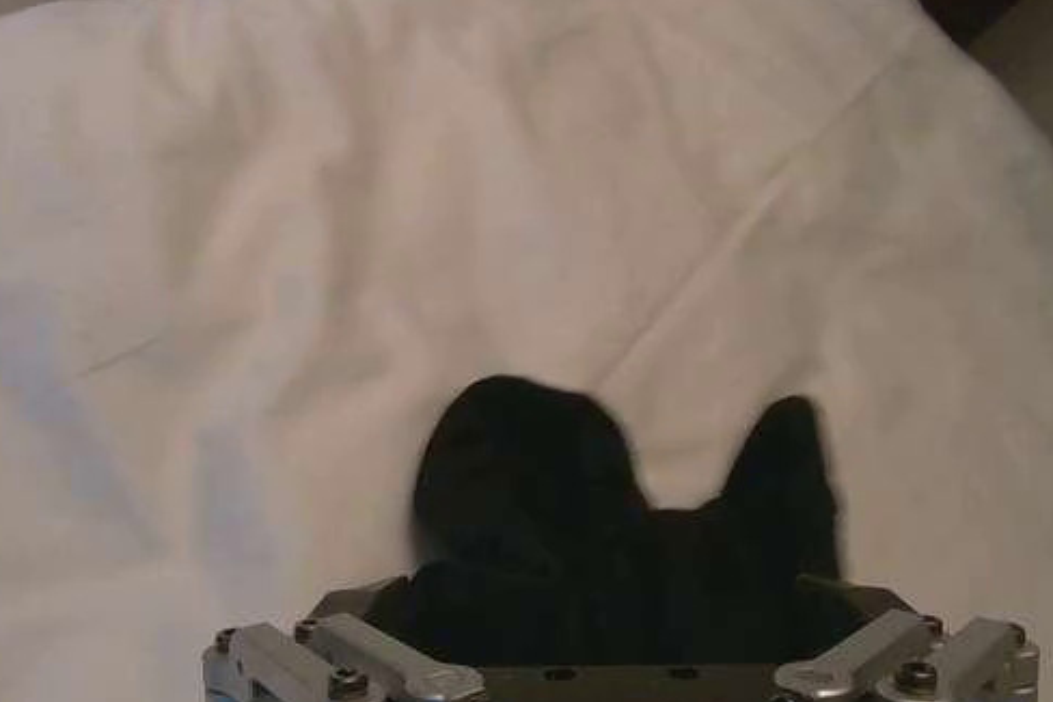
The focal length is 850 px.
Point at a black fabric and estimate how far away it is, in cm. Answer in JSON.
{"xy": [551, 564], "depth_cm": 31.1}
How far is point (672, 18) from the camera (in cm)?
70.9
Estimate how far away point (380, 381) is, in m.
0.34
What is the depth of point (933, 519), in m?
0.55
